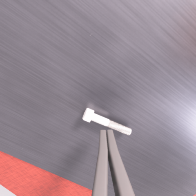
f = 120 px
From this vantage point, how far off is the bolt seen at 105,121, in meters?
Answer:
The bolt seen at 105,121 sits about 0.129 meters away.
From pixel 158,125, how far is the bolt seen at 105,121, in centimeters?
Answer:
~6.3 centimeters
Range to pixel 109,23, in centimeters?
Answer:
Looks like 10.1 centimeters.
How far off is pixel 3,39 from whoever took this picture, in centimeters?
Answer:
Approximately 10.3 centimeters.
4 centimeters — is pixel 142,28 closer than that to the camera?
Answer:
no
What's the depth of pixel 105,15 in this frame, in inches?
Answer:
Pixel 105,15 sits about 3.9 inches away.
